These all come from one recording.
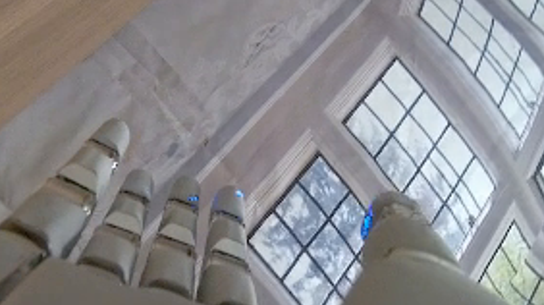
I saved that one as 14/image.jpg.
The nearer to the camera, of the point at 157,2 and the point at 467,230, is the point at 157,2.
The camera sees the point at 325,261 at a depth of 59.5 cm.
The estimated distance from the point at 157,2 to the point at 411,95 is 42.5 cm.
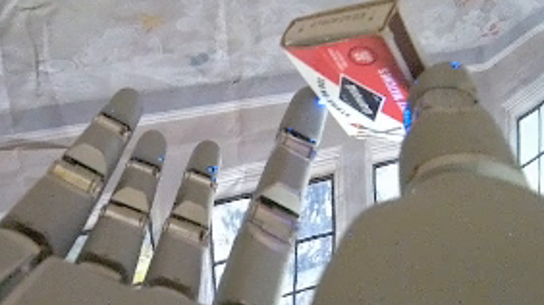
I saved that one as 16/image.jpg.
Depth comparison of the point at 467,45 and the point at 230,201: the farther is the point at 467,45.
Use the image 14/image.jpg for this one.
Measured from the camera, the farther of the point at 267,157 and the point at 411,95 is the point at 411,95.
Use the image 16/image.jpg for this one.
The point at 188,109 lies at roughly 44.1 cm from the camera.
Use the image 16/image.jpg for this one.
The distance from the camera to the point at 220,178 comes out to 46.9 cm.
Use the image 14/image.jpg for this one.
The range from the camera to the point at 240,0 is 65.5 cm.
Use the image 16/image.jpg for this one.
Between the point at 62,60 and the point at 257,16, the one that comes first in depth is the point at 62,60.
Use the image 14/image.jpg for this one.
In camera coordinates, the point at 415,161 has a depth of 71.7 cm.
